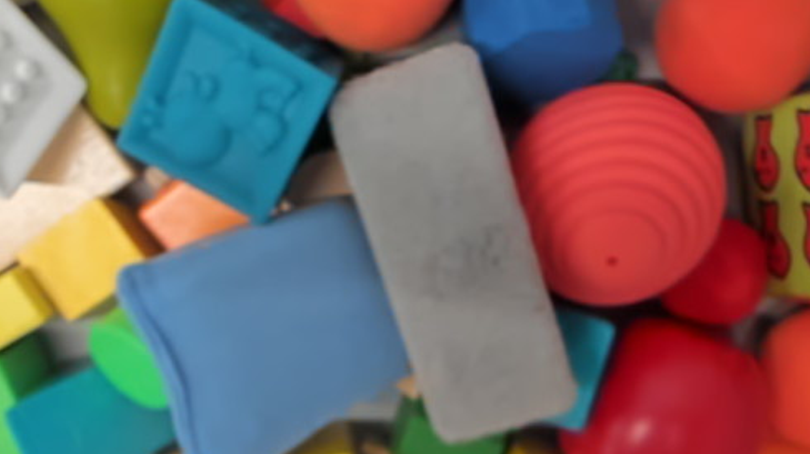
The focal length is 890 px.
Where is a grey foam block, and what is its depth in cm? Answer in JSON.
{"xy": [415, 124], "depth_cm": 27.6}
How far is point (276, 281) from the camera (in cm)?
28.8
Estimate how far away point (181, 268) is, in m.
0.274
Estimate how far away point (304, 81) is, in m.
0.270
